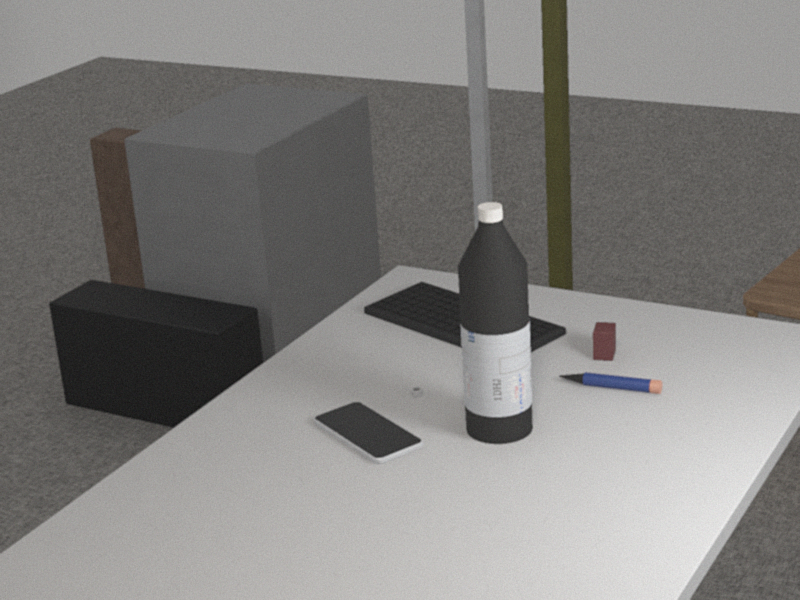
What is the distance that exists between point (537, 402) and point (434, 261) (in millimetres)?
3070

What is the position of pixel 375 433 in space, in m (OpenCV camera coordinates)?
(-0.032, 0.176, 1.992)

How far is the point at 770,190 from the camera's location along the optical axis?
5.556 meters

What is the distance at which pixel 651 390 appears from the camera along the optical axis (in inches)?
80.94

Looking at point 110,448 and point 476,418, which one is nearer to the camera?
point 476,418

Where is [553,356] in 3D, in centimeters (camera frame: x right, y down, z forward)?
(22.2, 8.2, 219.2)

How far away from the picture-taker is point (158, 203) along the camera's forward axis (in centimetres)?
414.5

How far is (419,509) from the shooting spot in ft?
5.983

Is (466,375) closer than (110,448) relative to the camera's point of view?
Yes

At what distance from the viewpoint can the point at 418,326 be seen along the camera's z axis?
2.291 m

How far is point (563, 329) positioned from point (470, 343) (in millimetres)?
362

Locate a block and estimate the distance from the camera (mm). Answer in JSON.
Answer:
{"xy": [604, 341], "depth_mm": 2155}

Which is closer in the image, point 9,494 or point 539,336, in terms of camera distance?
point 539,336

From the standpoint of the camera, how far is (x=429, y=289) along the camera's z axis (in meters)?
2.409

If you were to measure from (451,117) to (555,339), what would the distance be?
4535 millimetres

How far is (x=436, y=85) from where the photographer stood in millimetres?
7205

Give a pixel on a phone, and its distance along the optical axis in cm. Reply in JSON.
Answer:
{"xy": [368, 432], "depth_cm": 199.6}

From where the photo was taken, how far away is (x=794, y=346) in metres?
2.172

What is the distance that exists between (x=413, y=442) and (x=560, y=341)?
37.3 centimetres
